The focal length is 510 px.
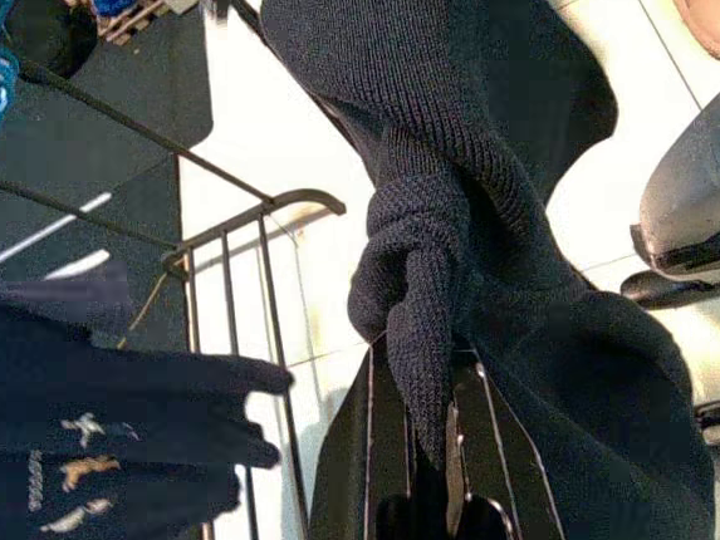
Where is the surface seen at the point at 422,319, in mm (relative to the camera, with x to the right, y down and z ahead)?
(10, 8, 79)

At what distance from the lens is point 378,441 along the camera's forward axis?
0.070 metres

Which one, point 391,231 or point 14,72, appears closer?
point 391,231

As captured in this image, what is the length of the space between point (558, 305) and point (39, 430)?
51.1 centimetres

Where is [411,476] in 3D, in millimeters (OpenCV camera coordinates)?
(7, 27, 66)

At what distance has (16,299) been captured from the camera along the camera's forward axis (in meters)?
0.456

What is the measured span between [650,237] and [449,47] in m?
0.450

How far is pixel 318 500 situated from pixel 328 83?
0.249 feet

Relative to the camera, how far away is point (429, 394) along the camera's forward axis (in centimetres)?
7.5

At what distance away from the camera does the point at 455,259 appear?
0.082 meters

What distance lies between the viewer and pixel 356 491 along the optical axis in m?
0.065

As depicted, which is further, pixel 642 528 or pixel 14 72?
pixel 14 72

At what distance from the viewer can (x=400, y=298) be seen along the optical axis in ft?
0.300

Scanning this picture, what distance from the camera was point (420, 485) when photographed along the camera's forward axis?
7.0 cm

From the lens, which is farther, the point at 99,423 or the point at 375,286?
the point at 99,423

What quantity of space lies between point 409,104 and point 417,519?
0.066 metres

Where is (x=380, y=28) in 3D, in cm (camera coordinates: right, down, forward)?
(0.4, -4.5, 9.5)

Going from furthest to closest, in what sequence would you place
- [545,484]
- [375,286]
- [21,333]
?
[21,333] > [375,286] > [545,484]

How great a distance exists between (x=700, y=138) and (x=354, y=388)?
363 mm

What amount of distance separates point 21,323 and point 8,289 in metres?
0.032

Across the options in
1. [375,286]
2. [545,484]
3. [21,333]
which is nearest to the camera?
[545,484]

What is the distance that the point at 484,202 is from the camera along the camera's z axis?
9.7cm

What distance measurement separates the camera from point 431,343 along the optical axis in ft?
0.255
